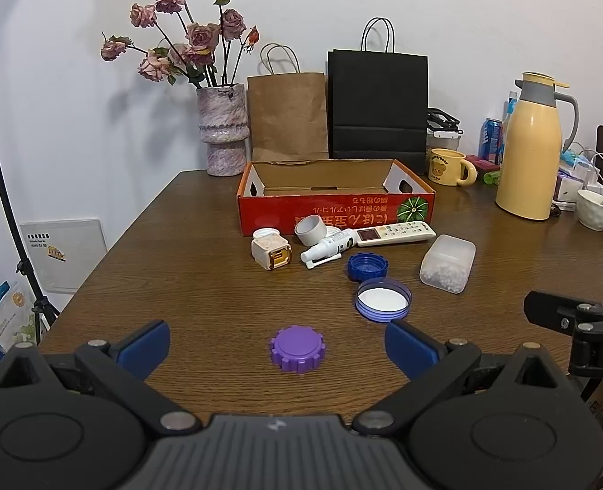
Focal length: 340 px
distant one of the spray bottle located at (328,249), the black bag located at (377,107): The black bag.
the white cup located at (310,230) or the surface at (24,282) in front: The white cup located at (310,230).
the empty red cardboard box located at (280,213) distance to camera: 52.9 cm.
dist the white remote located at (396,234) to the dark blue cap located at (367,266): 9.6 cm.
